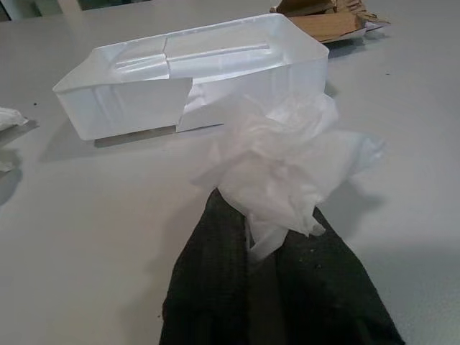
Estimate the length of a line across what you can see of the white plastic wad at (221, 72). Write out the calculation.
True size ≈ 13.6 cm
Endpoints: (62, 103), (328, 52)
Apparent size = sqrt((328 - 62)^2 + (103 - 52)^2) = 271 px
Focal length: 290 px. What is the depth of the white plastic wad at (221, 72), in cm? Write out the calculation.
Distance from the camera = focal length * true size / apparent size = 290 * 13.6 / 271 = 14.6 cm
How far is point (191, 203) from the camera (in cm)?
11.3
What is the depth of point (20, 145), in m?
0.18
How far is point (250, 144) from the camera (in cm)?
9.2
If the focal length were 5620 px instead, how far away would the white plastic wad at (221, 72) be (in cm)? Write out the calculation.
Distance from the camera = focal length * true size / apparent size = 5620 * 13.6 / 271 = 282.0 cm
